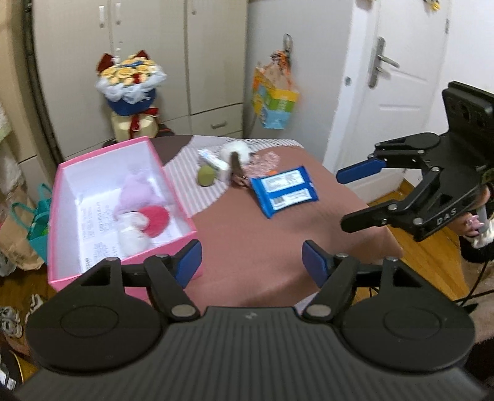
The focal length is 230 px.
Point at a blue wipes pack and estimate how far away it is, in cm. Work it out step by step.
Pixel: (284, 190)
Edges: (277, 173), (290, 206)
Apparent size = sqrt((290 - 277)^2 + (206 - 173)^2) = 35 px
Real size ≈ 7.3 cm
Depth = focal length * real size / apparent size = 230 * 7.3 / 35 = 48.0 cm
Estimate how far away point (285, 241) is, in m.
0.400
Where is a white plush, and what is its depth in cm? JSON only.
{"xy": [133, 234], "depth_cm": 32.1}
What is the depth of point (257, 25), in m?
1.003
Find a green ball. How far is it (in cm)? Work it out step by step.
Pixel: (206, 175)
Edges: (206, 165), (206, 186)
Apparent size = 186 - 165 = 21 px
Real size ≈ 4.6 cm
Depth = focal length * real size / apparent size = 230 * 4.6 / 21 = 50.4 cm
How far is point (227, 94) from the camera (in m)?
1.229
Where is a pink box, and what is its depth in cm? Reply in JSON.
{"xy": [64, 216], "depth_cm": 31.1}
